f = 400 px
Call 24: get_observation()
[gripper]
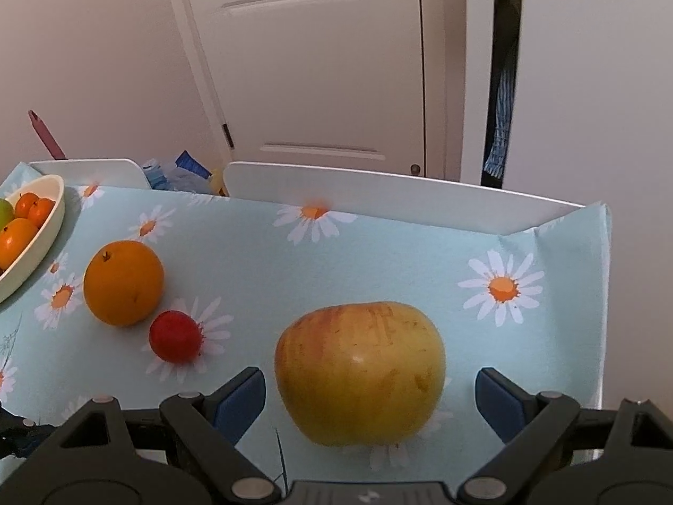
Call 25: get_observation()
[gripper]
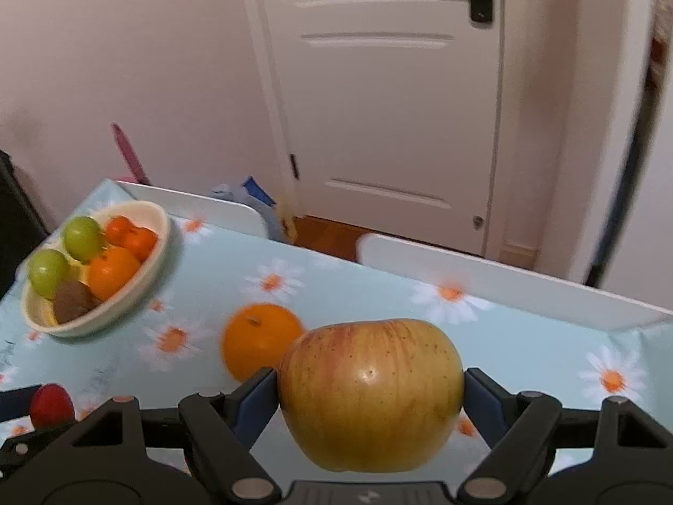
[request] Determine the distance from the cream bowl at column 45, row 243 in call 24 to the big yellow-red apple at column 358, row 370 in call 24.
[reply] 34.9 centimetres
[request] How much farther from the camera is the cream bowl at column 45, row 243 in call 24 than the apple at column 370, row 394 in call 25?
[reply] 17.8 centimetres
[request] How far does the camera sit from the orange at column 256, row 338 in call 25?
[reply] 24.2 centimetres
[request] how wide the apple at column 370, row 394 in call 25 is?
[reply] 5.9 centimetres
